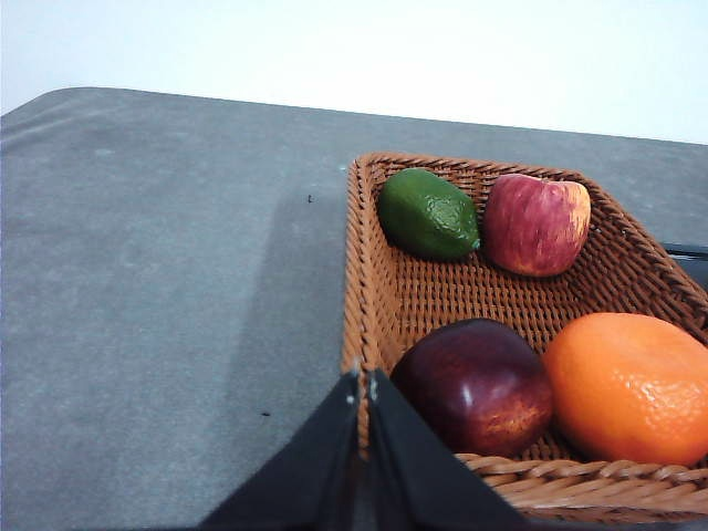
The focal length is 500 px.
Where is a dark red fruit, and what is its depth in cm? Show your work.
Position in the image: (476, 383)
Opposite edges: (434, 332), (530, 444)
Apparent size = √((530 - 434)² + (444 - 332)²) = 148 px
Real size ≈ 5.9 cm
Depth = focal length · real size / apparent size = 500 · 5.9 / 148 = 19.9 cm
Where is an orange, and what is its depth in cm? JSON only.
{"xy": [625, 387], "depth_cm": 20.6}
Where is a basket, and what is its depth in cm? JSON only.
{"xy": [365, 254], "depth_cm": 27.1}
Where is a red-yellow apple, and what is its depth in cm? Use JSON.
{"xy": [537, 221], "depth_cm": 32.9}
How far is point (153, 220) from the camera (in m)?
0.401
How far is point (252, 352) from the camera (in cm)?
29.3
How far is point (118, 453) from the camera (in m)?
0.231
